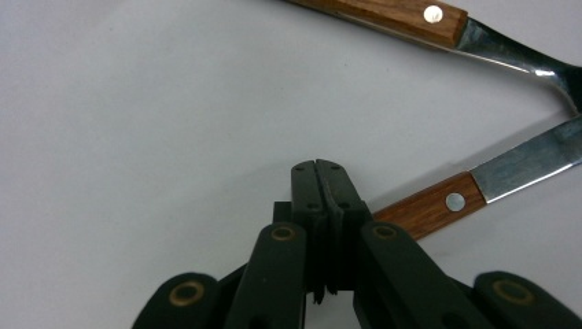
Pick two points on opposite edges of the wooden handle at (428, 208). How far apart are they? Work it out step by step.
Physical span: about 1.4 cm
Opposite edges: (421, 192), (438, 228)
Apparent span = sqrt((438 - 421)^2 + (228 - 192)^2) = 40 px
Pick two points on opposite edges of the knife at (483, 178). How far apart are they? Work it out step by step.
Physical span: about 1.3 cm
Opposite edges: (478, 166), (494, 201)
Apparent span = sqrt((494 - 478)^2 + (201 - 166)^2) = 38 px
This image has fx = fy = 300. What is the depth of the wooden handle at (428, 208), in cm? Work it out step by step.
Depth = focal length * physical span / apparent span = 300 * 1.4 / 40 = 10.5 cm
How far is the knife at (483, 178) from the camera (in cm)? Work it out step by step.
Depth = focal length * physical span / apparent span = 300 * 1.3 / 38 = 10.3 cm
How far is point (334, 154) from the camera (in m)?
0.113
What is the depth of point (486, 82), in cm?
10.9
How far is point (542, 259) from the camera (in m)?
0.103
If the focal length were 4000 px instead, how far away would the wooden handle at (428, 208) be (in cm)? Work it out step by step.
Depth = focal length * physical span / apparent span = 4000 * 1.4 / 40 = 140.0 cm
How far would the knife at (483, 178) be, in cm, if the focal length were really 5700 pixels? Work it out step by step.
Depth = focal length * physical span / apparent span = 5700 * 1.3 / 38 = 195.0 cm
